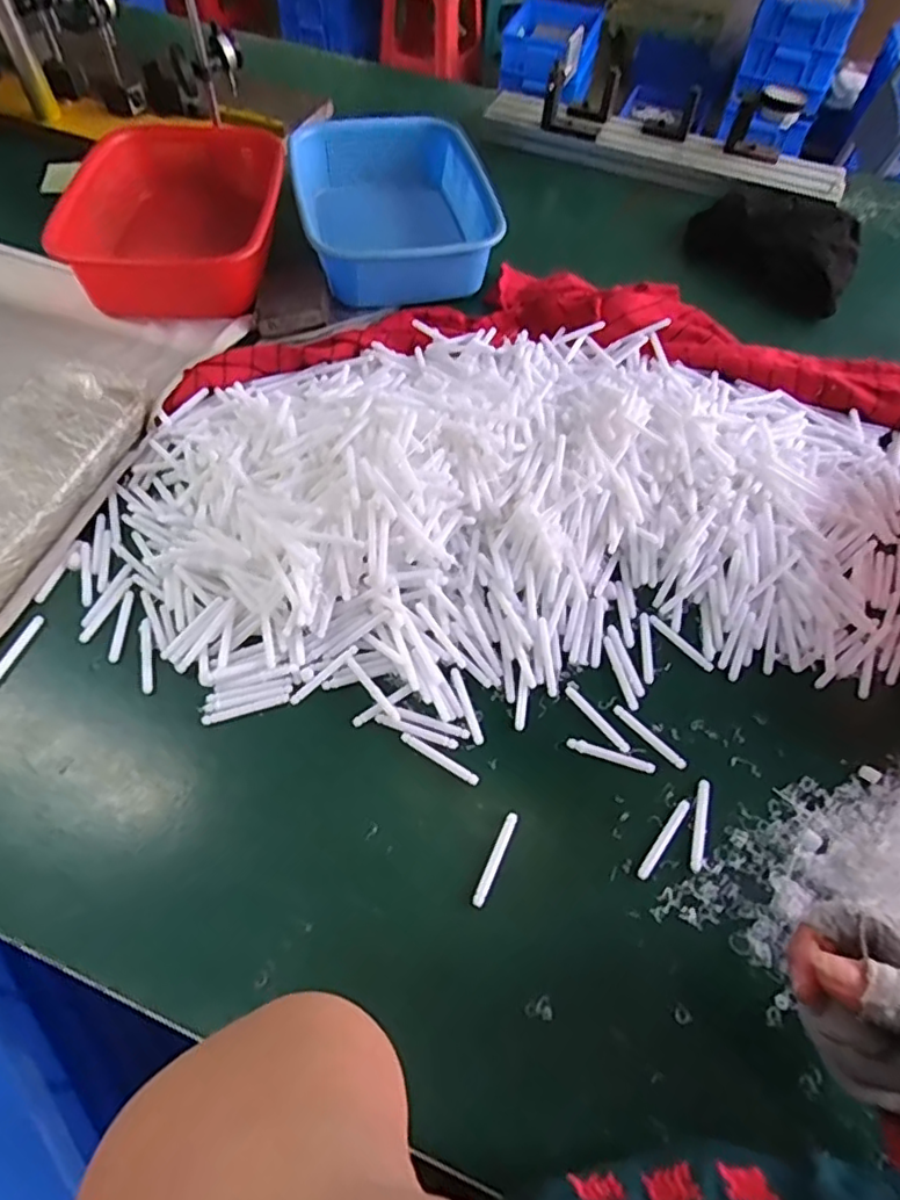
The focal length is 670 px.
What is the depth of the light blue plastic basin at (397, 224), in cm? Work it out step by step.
Opposite edges: (298, 215), (505, 215)
Actual size ≈ 24.0 cm
Size in pixels = 505 - 298 = 207 px
Distance = focal length * actual size / size in pixels = 670 * 24.0 / 207 = 77.7 cm
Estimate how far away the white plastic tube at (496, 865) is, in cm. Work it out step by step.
Opposite edges: (515, 812), (474, 908)
Actual size ≈ 6.5 cm
Size in pixels = sqrt((515 - 474)^2 + (908 - 812)^2) = 104 px
Distance = focal length * actual size / size in pixels = 670 * 6.5 / 104 = 41.9 cm
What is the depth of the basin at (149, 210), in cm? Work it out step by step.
Opposite edges: (46, 222), (274, 220)
Actual size ≈ 25.4 cm
Size in pixels = sqrt((274 - 46)^2 + (222 - 220)^2) = 228 px
Distance = focal length * actual size / size in pixels = 670 * 25.4 / 228 = 74.6 cm
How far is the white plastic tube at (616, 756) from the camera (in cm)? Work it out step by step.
Opposite edges: (565, 742), (655, 770)
Actual size ≈ 6.5 cm
Size in pixels = sqrt((655 - 565)^2 + (770 - 742)^2) = 94 px
Distance = focal length * actual size / size in pixels = 670 * 6.5 / 94 = 46.3 cm
